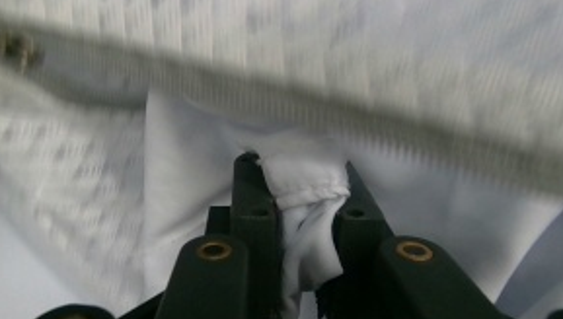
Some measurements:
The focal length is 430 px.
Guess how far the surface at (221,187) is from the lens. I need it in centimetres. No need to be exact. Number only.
12

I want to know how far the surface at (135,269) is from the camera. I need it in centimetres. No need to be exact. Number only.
12

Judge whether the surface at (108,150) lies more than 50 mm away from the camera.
Yes

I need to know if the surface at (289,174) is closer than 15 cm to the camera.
Yes

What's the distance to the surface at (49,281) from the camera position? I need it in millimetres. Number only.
124

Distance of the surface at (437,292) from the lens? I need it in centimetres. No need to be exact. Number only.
6

